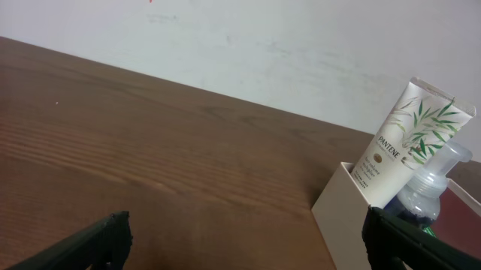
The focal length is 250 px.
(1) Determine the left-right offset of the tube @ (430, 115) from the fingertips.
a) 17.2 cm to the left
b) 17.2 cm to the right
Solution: b
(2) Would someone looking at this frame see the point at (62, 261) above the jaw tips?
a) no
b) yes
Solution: a
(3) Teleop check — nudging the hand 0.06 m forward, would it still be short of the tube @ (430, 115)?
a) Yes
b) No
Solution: a
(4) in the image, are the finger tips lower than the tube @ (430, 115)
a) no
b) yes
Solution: b
